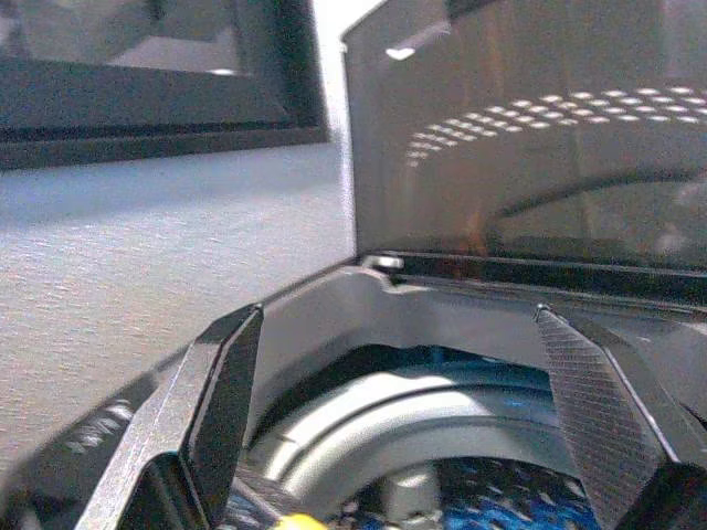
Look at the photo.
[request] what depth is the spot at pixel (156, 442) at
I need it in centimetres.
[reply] 6.9 cm
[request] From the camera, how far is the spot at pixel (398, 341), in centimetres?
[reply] 49.7 cm
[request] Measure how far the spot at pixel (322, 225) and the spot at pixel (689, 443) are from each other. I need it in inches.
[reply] 25.2 in
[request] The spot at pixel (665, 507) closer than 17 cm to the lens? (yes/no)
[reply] yes
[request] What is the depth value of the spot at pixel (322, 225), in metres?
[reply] 0.693 m
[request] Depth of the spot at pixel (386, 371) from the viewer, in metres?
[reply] 0.505 m
